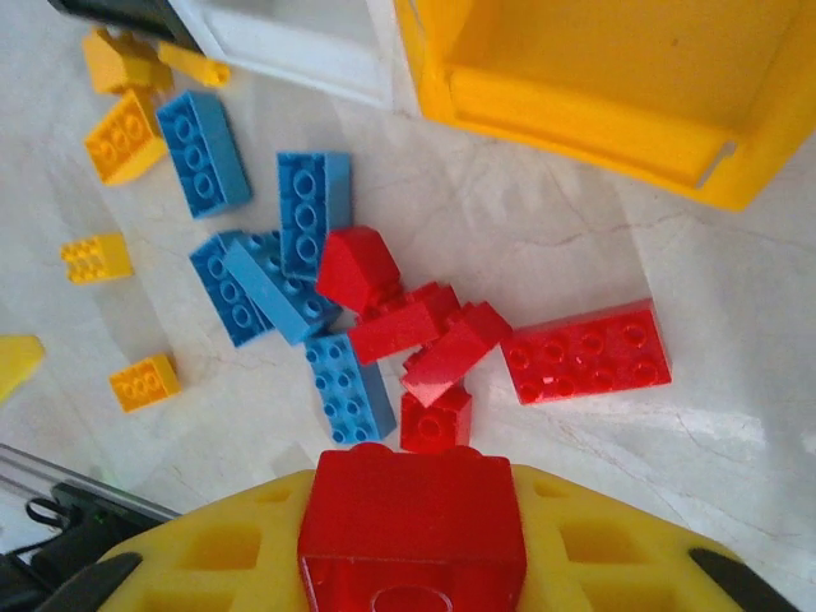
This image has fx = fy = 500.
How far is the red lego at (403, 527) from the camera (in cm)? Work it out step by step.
Physical size ≈ 3.0 cm
Endpoints: (301, 527), (520, 527)
Size in the image = 520 - 301 = 219 px
Distance from the camera = focal length × physical size / size in the image = 500 × 3.0 / 219 = 6.8 cm
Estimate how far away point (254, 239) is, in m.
0.271
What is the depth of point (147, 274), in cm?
36.1
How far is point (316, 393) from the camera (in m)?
0.313
